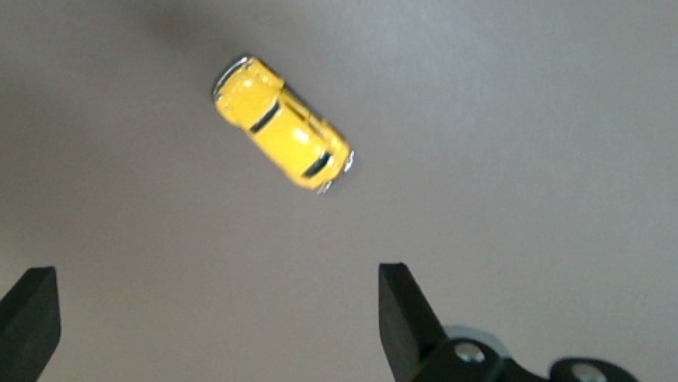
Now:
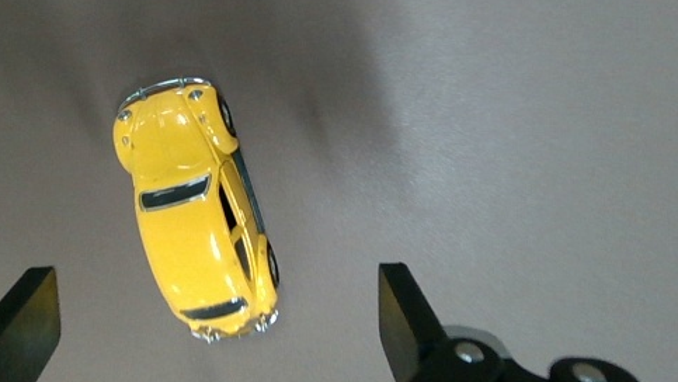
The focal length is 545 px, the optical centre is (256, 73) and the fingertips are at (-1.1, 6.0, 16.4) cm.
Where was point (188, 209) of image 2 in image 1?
[275, 122]
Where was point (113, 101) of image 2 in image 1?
[206, 92]
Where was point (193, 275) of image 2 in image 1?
[296, 154]
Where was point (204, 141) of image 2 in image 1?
[265, 86]
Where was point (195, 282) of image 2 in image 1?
[299, 157]
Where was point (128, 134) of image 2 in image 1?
[226, 104]
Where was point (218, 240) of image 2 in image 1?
[299, 129]
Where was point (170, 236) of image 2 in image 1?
[273, 140]
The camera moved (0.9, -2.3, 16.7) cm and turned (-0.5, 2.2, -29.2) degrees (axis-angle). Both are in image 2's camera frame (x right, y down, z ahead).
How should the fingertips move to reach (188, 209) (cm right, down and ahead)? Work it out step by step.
Match in image 1: (275, 122)
Lens distortion: small
With the camera's turn undone = (275, 122) rotated by (0.5, -2.2, 29.2) degrees = (230, 115)
Parallax in y = 115 - 209 = -94 px
Pixels from centre = 115 - 73 = 42 px
Depth = (focal length · move down - pixels from centre · move ahead) / parallax = (545 · (-2.3) - 42 · 16.7) / (-94) = (-1253.5 - 701.4) / (-94) = -1954.9 / (-94) = 20.8 cm
Right of the camera = (x - centre x) · depth / focal length = (188 - 256) · 20.8 / 545 = -2.6 cm
Down from the camera = (y - centre y) · depth / focal length = (209 - 73) · 20.8 / 545 = 5.2 cm
Offset = (right, down, depth) - fingertips = (-2.6, 5.2, 20.8) - (-1.1, 6.0, 16.4) = (-1.5, -0.8, 4.4) cm
Between the fingers? no
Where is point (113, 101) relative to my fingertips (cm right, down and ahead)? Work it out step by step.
Match in image 1: (206, 92)
Lens distortion: small
With the camera's turn undone = (206, 92) rotated by (0.5, -2.2, 29.2) degrees = (184, 55)
Parallax in x = 184 - 113 = 71 px
Pixels from centre = 184 - 256 = -72 px
Depth = (focal length · move right - pixels from centre · move ahead) / parallax = (545 · 0.9 - (-72) · 16.7) / 71 = (490.5 - (-1202.4)) / 71 = 1692.9 / 71 = 23.8 cm
Right of the camera = (x - centre x) · depth / focal length = (113 - 256) · 23.8 / 545 = -6.2 cm
Down from the camera = (y - centre y) · depth / focal length = (101 - 73) · 23.8 / 545 = 1.2 cm
Offset = (right, down, depth) - fingertips = (-6.2, 1.2, 23.8) - (-1.1, 6.0, 16.4) = (-5.1, -4.8, 7.4) cm
Between the fingers? no
